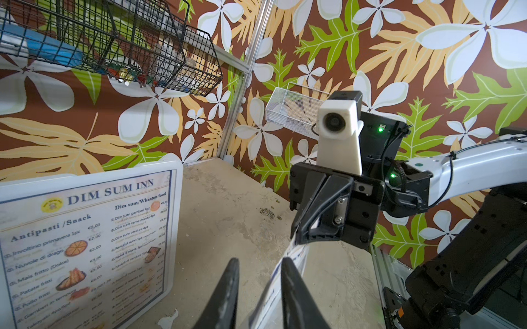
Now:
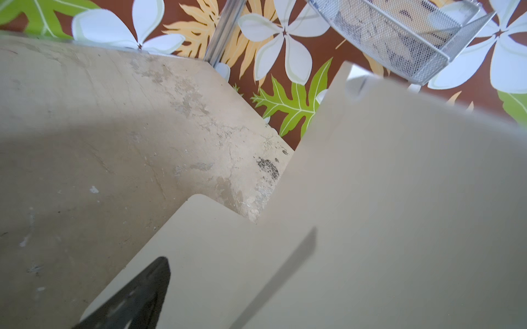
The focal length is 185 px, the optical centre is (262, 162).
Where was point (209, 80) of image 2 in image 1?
[222, 169]
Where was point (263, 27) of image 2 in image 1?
[249, 130]
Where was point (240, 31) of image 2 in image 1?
[236, 135]
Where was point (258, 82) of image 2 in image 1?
[252, 161]
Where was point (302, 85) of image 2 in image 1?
[280, 156]
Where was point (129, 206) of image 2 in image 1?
[201, 239]
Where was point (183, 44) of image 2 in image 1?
[203, 152]
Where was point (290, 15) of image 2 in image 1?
[262, 121]
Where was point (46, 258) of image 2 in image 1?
[181, 259]
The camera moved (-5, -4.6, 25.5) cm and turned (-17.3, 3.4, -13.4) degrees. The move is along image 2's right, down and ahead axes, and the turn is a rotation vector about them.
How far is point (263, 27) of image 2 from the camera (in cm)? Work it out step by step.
In image 1: (249, 130)
Lens distortion: small, but non-square pixels can throw off triangulation
Depth ≈ 51.5 cm
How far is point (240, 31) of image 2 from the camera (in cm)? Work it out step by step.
In image 1: (236, 135)
Lens distortion: small, but non-square pixels can throw off triangulation
Depth ≈ 54.6 cm
